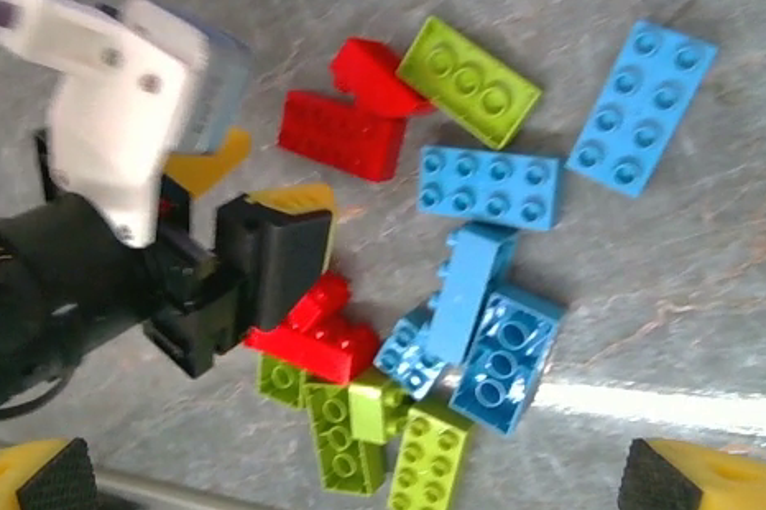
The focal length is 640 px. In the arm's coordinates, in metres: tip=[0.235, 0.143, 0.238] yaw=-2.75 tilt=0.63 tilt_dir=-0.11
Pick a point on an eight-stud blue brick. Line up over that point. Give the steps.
Eight-stud blue brick: at (520, 321)
Spot straight below the gripper: (630, 231)
Offset right in the image ≈ -0.041 m
Offset up in the image ≈ -0.042 m
Image right, in the arm's axes = (cos(yaw), sin(yaw)) = (cos(-2.75), sin(-2.75)) = (-0.924, -0.382)
Image up, in the arm's axes = (-sin(yaw), cos(yaw)) = (0.382, -0.924)
Move = offset right · image right + offset up · image up = -0.041 · (-0.924, -0.382) + (-0.042) · (0.382, -0.924) = (0.022, 0.054) m
New position = tip + move = (0.235, 0.143) + (0.022, 0.054) = (0.257, 0.197) m
Distance to move = √(0.022² + 0.054²) = 0.058 m
Lined up to begin with (within 0.02 m)? 0.058 ≥ 0.02, so no
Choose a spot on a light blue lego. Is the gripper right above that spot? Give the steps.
Light blue lego: at (663, 64)
Spot straight below the gripper: (630, 231)
Offset right in the image ≈ 0.011 m
Offset up in the image ≈ 0.070 m
Image right, in the arm's axes = (cos(yaw), sin(yaw)) = (cos(-2.75), sin(-2.75)) = (-0.924, -0.382)
Image up, in the arm's axes = (-sin(yaw), cos(yaw)) = (0.382, -0.924)
Move = offset right · image right + offset up · image up = 0.011 · (-0.924, -0.382) + 0.070 · (0.382, -0.924) = (0.017, -0.069) m
New position = tip + move = (0.235, 0.143) + (0.017, -0.069) = (0.252, 0.074) m
Distance to move = √(0.017² + (-0.069)²) = 0.071 m
Lined up (within 0.02 m)? 0.071 ≥ 0.02, so no
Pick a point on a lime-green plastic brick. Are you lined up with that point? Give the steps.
Lime-green plastic brick: at (447, 66)
Spot straight below the gripper: (630, 231)
Offset right in the image ≈ -0.082 m
Offset up in the image ≈ 0.073 m
Image right, in the arm's axes = (cos(yaw), sin(yaw)) = (cos(-2.75), sin(-2.75)) = (-0.924, -0.382)
Image up, in the arm's axes = (-sin(yaw), cos(yaw)) = (0.382, -0.924)
Move = offset right · image right + offset up · image up = -0.082 · (-0.924, -0.382) + 0.073 · (0.382, -0.924) = (0.104, -0.036) m
New position = tip + move = (0.235, 0.143) + (0.104, -0.036) = (0.339, 0.107) m
Distance to move = √(0.104² + (-0.036)²) = 0.110 m
Lined up (within 0.02 m)? 0.110 ≥ 0.02, so no
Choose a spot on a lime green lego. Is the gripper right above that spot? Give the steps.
Lime green lego: at (352, 464)
Spot straight below the gripper: (630, 231)
Offset right in the image ≈ -0.129 m
Offset up in the image ≈ -0.138 m
Image right, in the arm's axes = (cos(yaw), sin(yaw)) = (cos(-2.75), sin(-2.75)) = (-0.924, -0.382)
Image up, in the arm's axes = (-sin(yaw), cos(yaw)) = (0.382, -0.924)
Move = offset right · image right + offset up · image up = -0.129 · (-0.924, -0.382) + (-0.138) · (0.382, -0.924) = (0.066, 0.177) m
New position = tip + move = (0.235, 0.143) + (0.066, 0.177) = (0.301, 0.320) m
Distance to move = √(0.066² + 0.177²) = 0.189 m
Lined up (within 0.02 m)? 0.189 ≥ 0.02, so no
